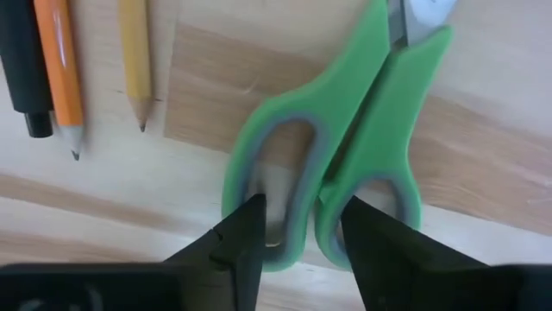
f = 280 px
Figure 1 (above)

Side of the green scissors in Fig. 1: right.
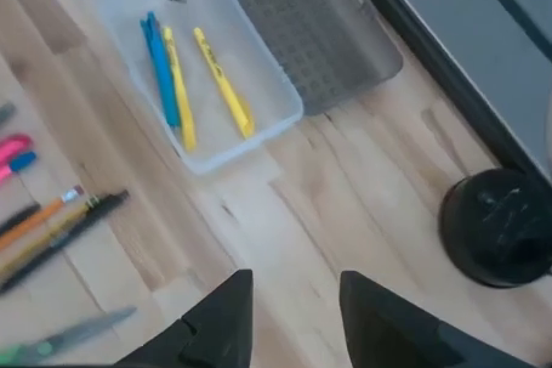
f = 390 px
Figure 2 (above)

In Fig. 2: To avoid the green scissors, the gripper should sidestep right.
